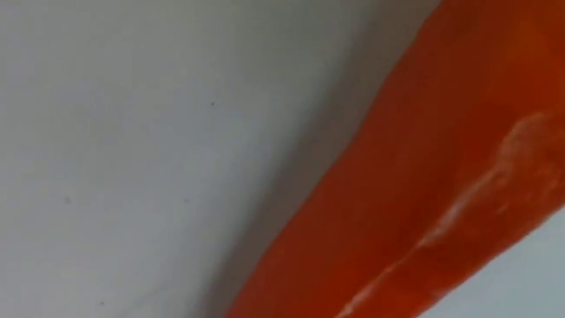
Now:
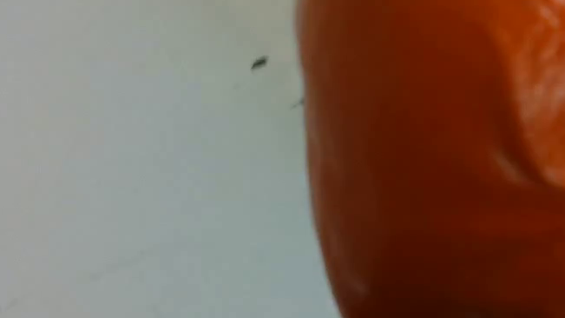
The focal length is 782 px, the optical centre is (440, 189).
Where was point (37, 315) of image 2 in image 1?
out of view
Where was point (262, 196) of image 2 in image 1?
out of view
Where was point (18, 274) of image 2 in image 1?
out of view
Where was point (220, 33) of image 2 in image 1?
out of view
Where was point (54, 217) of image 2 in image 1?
out of view
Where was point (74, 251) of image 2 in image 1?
out of view
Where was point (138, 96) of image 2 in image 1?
out of view
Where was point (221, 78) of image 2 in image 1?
out of view
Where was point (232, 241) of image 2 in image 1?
out of view
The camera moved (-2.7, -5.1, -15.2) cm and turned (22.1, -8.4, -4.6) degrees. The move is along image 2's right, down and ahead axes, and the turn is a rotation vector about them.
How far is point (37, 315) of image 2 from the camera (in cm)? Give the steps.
Match in image 1: out of view, so can't triangulate
Depth by eye ≈ 29.5 cm
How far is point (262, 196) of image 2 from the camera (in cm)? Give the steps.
Match in image 1: out of view, so can't triangulate
Depth by eye ≈ 29.2 cm
